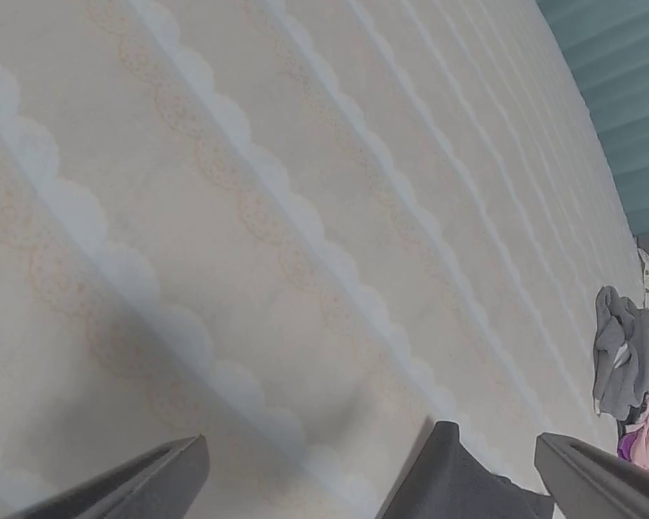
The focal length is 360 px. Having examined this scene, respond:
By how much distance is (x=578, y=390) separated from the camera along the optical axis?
37.2 centimetres

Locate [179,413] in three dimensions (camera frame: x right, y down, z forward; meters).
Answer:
(-0.054, 0.055, 0.123)

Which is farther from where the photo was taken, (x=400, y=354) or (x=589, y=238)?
(x=589, y=238)

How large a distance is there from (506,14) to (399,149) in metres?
0.535

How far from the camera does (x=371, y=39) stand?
238 mm

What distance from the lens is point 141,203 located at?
0.130 m

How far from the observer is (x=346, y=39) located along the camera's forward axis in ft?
0.722

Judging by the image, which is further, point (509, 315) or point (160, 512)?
point (509, 315)

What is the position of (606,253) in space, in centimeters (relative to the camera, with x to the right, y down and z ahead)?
(59.0, -1.6, 62.1)

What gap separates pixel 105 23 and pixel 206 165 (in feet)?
0.261

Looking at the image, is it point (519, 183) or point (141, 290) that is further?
point (519, 183)

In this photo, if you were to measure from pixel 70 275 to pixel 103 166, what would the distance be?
41 millimetres

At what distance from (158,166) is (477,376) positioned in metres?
0.237

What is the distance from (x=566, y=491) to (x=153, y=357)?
134mm

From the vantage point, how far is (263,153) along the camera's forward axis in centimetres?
16.8

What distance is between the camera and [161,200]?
135 millimetres

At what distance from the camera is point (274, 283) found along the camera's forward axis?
6.23 inches

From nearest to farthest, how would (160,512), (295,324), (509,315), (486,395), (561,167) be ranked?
(160,512) < (295,324) < (486,395) < (509,315) < (561,167)

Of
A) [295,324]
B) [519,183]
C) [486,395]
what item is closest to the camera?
[295,324]

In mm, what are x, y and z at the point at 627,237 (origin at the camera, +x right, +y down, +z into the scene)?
(982, -81, 932)

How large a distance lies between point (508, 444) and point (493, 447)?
0.090 ft

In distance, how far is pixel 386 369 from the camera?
188 millimetres

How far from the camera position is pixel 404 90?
9.82 inches
